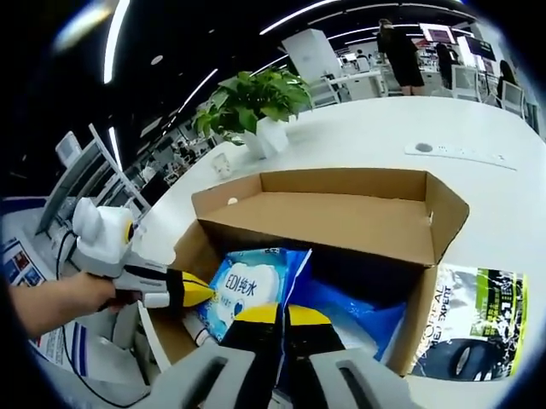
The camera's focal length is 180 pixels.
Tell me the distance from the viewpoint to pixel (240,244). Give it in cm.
The camera is 21.4 centimeters from pixel (240,244).
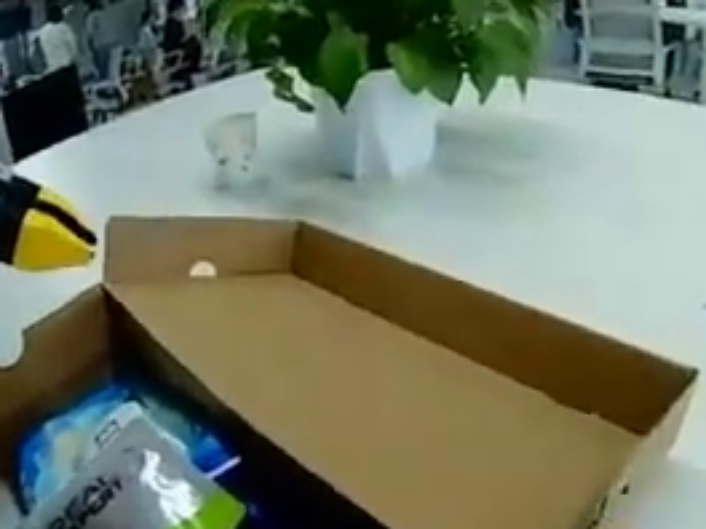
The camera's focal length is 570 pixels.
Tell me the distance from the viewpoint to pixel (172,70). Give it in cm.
The camera is 517.2 centimeters from pixel (172,70).
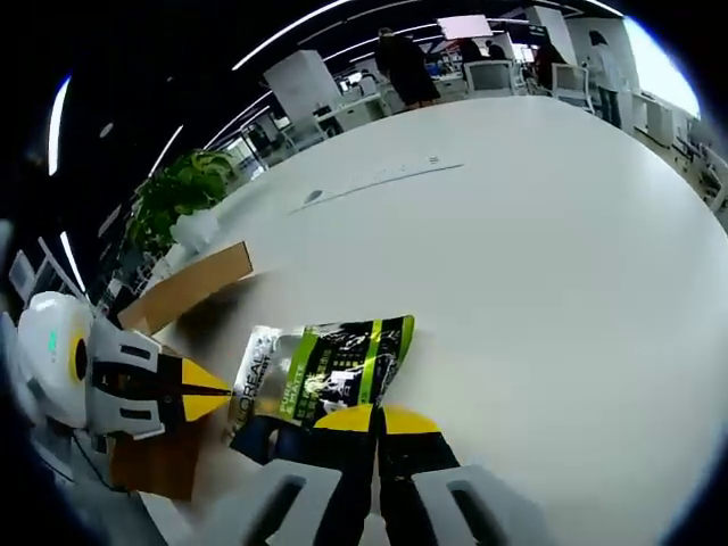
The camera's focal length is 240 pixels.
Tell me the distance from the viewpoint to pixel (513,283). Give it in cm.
The camera is 14.4 centimeters from pixel (513,283).
